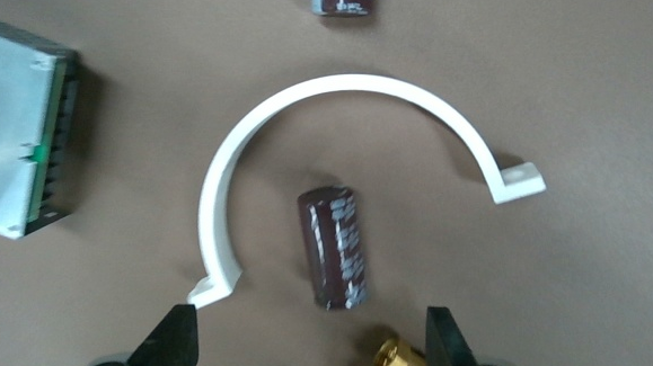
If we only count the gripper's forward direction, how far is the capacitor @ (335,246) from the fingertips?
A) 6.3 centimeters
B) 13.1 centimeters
A
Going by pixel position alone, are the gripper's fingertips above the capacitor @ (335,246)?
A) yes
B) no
B
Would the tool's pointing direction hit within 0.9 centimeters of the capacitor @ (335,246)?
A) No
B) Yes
A
